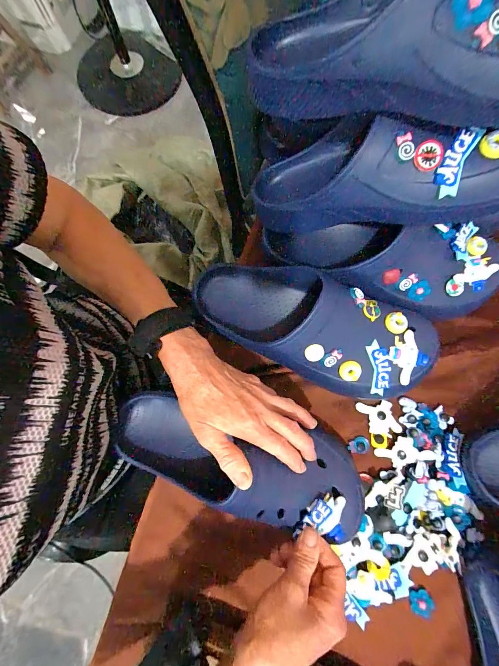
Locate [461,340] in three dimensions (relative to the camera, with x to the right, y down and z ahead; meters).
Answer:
(0.283, 0.010, 0.401)

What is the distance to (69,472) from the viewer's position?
0.793 ft

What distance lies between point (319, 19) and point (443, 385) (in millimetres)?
416

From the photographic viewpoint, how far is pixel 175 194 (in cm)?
88.9

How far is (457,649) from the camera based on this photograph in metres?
0.320

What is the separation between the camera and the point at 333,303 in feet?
1.068

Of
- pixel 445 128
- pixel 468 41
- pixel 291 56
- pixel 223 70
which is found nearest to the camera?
pixel 468 41

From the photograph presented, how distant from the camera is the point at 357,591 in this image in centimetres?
33.1

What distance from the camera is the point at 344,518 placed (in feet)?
1.019

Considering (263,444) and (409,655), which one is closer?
(263,444)

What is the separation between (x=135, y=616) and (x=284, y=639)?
8.49 inches

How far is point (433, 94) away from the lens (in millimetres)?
237

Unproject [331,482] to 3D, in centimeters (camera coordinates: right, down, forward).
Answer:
(8.8, 16.0, 32.2)

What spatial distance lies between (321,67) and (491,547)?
57.0cm

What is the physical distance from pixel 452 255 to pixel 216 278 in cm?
28.9

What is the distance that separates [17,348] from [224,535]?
306mm

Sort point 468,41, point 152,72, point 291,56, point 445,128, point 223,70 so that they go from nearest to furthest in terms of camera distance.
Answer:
point 468,41 → point 445,128 → point 291,56 → point 223,70 → point 152,72

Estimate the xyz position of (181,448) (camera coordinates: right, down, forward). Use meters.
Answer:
(-0.081, 0.137, 0.357)

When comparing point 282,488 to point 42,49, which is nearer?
point 282,488

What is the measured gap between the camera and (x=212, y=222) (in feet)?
2.702

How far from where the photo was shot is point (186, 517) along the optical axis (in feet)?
1.190

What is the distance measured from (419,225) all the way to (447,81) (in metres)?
0.122

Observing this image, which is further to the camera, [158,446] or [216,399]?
[158,446]
